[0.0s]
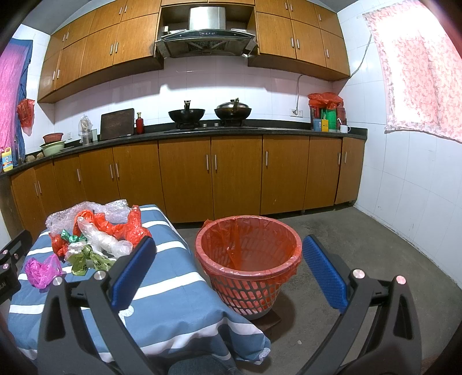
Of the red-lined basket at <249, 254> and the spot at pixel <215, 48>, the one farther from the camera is the spot at pixel <215, 48>.
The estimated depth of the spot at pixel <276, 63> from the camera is five feet.
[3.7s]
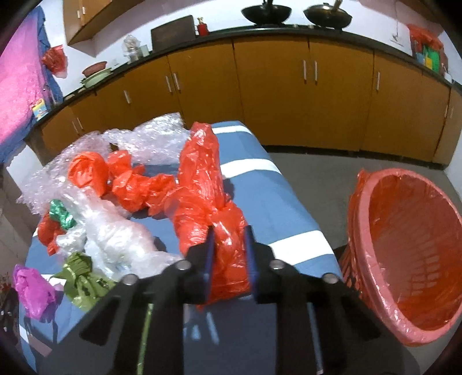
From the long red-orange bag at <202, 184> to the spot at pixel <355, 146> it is four feet.
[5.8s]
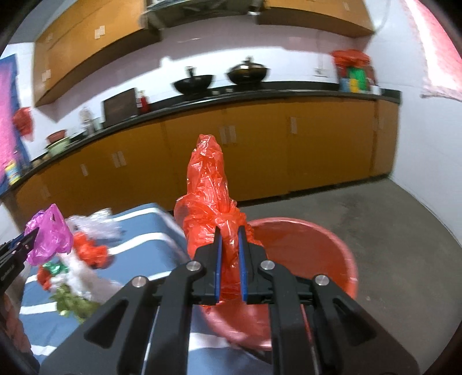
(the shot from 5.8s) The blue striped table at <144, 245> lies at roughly one foot from the camera.
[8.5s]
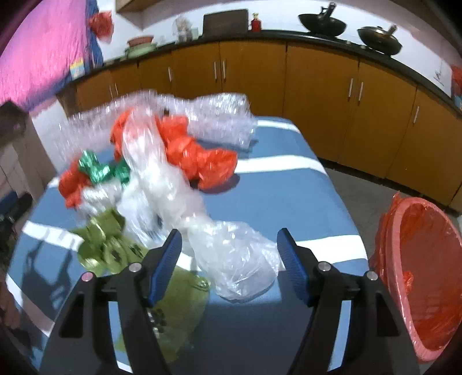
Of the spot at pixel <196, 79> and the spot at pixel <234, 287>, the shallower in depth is the spot at pixel <234, 287>.
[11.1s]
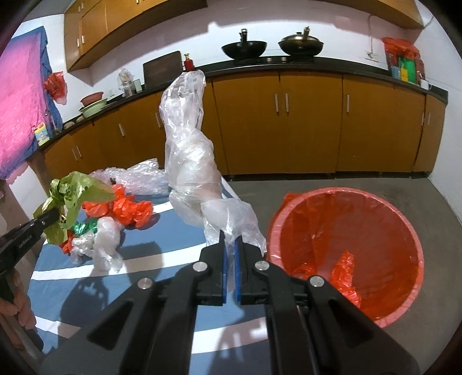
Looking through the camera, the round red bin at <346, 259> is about one foot away.
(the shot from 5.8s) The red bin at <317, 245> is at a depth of one foot.
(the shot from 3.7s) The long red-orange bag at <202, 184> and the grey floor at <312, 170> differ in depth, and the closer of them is the long red-orange bag.
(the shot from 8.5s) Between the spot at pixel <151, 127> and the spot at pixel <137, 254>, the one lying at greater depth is the spot at pixel <151, 127>.
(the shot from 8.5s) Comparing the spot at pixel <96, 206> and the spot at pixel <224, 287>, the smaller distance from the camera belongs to the spot at pixel <224, 287>.
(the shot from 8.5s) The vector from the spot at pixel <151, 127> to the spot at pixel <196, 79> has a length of three feet.
